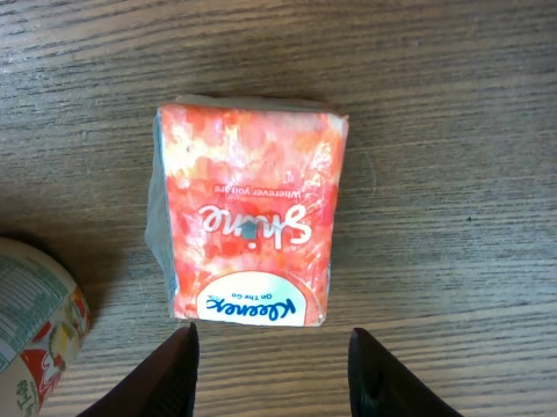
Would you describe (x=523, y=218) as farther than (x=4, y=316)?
Yes

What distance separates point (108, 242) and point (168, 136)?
0.072 m

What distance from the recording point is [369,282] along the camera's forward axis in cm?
15.3

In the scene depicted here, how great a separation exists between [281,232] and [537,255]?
0.366 ft

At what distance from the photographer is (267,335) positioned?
0.164 metres

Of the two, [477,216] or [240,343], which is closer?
[477,216]

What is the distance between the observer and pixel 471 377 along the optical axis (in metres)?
0.173

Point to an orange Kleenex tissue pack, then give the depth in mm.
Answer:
(248, 209), 100 mm

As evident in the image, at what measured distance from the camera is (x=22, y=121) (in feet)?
0.418

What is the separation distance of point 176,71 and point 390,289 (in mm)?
115

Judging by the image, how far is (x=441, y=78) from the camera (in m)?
0.122

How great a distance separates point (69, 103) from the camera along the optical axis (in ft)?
0.411

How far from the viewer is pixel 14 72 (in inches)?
4.78

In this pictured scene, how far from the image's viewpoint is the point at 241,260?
0.106 metres

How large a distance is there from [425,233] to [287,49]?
84 mm

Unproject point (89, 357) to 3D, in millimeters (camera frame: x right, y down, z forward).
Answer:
(-86, 68, 169)

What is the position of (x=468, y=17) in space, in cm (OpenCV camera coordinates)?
(5.8, -5.9, 11.5)

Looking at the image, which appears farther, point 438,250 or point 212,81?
point 438,250
